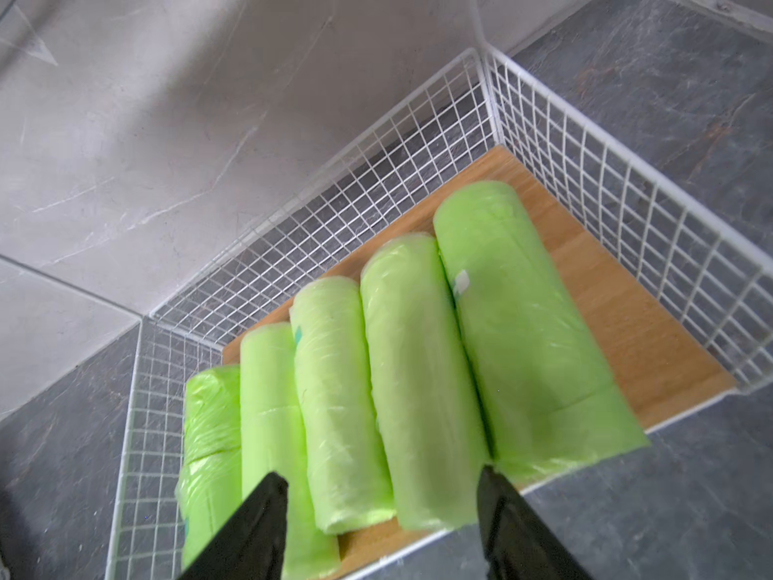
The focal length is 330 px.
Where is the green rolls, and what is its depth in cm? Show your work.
Position in the image: (413, 360)
Edge pixels: (371, 394), (470, 373)
Size in pixels = sqrt((470 - 371)**2 + (394 - 373)**2) = 101 px
Physical size ~ 4.9 cm
Distance from the camera = focal length * physical size / size in pixels = 330 * 4.9 / 101 = 16.0 cm
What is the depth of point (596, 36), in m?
0.258
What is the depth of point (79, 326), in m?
0.439
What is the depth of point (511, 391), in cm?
13.3
